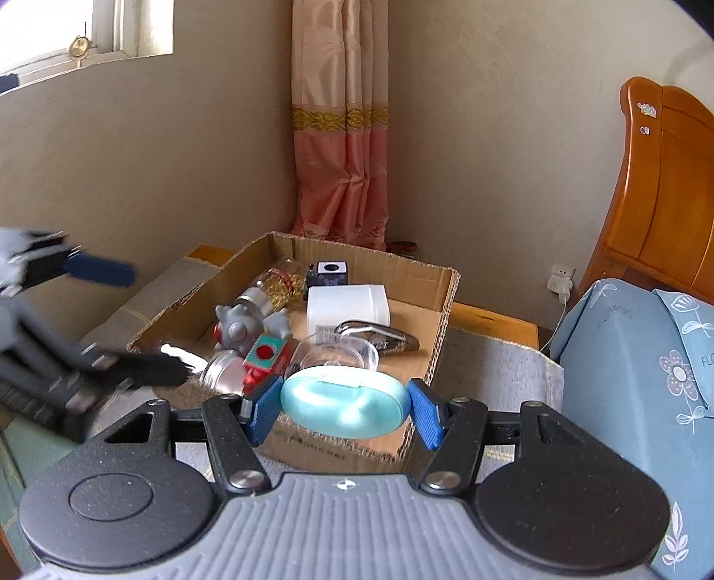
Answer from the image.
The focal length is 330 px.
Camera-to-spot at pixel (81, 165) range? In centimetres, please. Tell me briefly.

Looks like 32.7 cm.

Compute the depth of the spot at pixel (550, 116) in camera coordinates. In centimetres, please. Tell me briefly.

71.6 cm.

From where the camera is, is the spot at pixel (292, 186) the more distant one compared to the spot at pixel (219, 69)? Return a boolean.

true

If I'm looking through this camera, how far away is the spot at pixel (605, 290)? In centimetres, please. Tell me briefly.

The camera is 68.1 cm from the spot at pixel (605, 290).

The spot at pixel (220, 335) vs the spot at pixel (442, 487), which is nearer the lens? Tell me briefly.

The spot at pixel (442, 487) sits closer.

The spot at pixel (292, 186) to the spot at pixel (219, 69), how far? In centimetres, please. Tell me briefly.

It comes to 43.2 cm.

